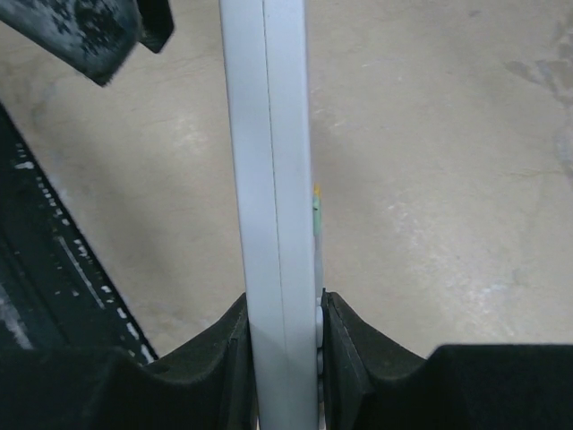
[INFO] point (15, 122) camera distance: 11.7in
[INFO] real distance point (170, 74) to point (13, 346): 8.8in
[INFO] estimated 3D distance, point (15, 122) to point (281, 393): 12.0in
